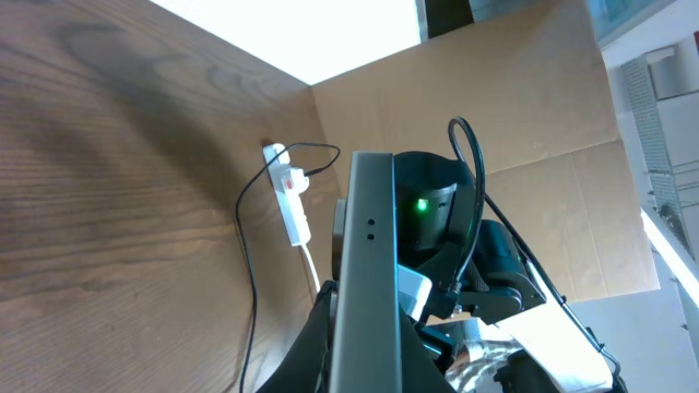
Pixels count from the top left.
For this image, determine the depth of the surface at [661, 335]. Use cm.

298.5 cm.

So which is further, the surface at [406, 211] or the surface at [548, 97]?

The surface at [548, 97].

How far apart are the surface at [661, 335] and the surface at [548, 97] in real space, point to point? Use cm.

328.5 cm.

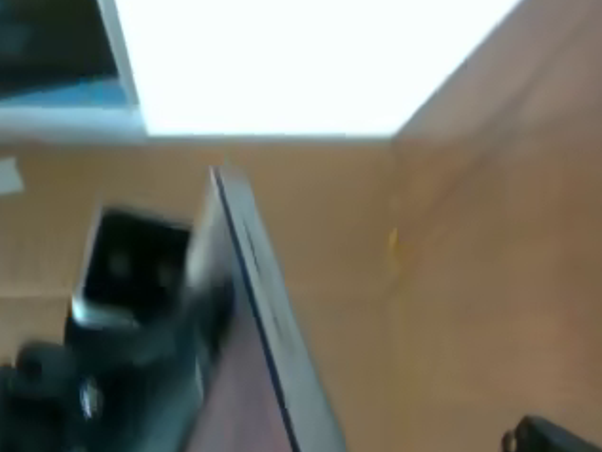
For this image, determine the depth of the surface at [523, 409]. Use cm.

54.4 cm.

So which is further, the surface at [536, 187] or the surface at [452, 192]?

The surface at [452, 192].

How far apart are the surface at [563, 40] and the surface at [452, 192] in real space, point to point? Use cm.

22.4 cm.

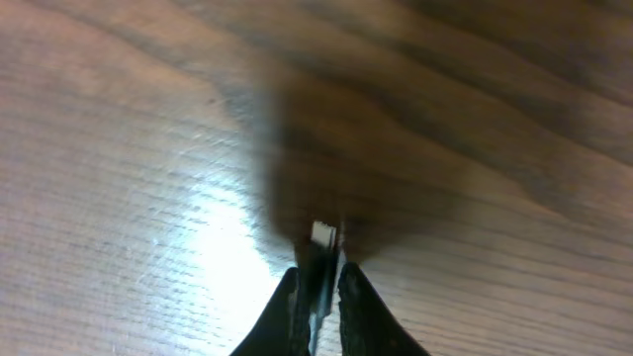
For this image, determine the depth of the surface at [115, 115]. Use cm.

9.1 cm.

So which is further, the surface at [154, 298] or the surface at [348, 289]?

The surface at [154, 298].

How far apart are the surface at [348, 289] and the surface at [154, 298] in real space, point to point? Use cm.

6.9 cm.

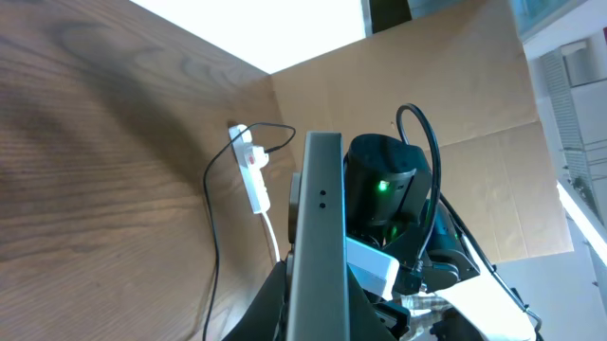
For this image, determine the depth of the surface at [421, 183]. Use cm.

24.4 cm.

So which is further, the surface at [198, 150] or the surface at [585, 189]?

The surface at [585, 189].

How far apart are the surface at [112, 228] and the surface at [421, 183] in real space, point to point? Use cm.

33.9 cm.

